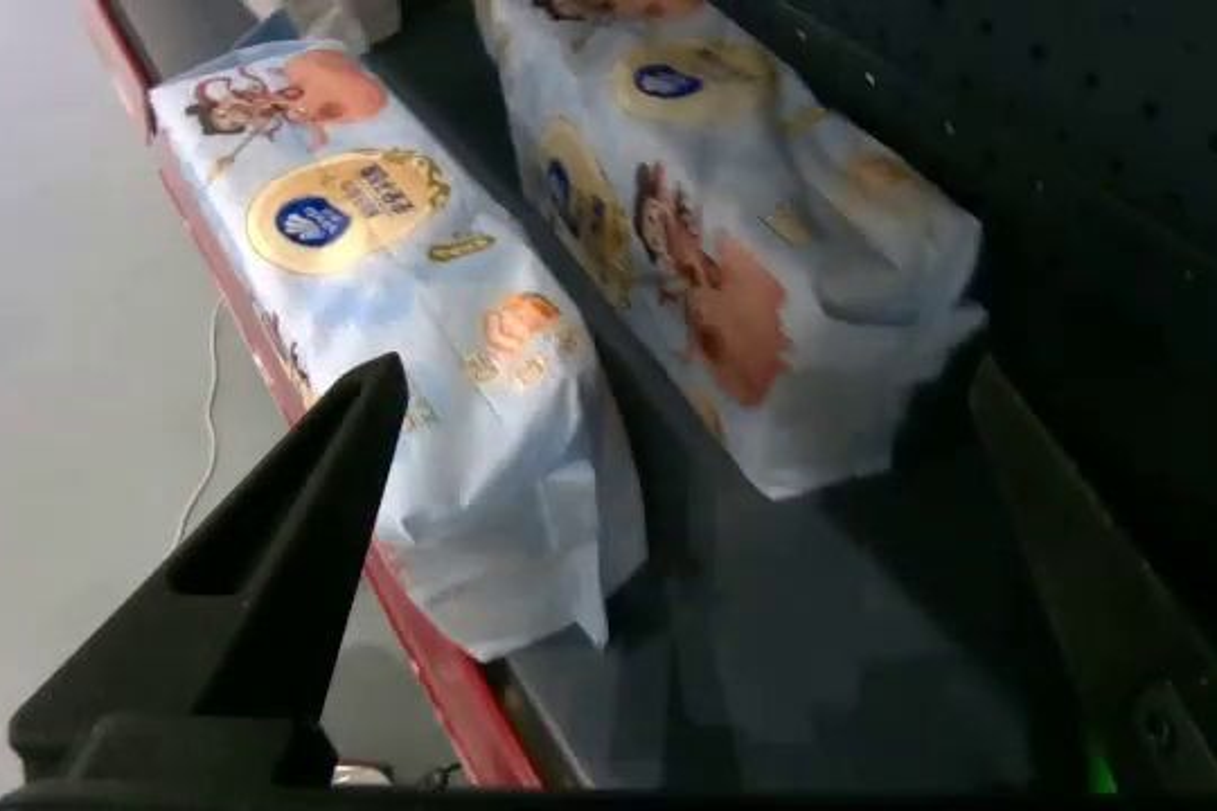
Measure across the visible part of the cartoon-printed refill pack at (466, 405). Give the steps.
Actual span ≈ 25.5 cm
Edges: (272, 44), (594, 641)
Span in pixels = √((594 − 272)² + (641 − 44)²) = 678 px
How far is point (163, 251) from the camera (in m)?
1.50
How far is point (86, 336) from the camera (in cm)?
141.3
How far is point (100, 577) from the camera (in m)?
1.16
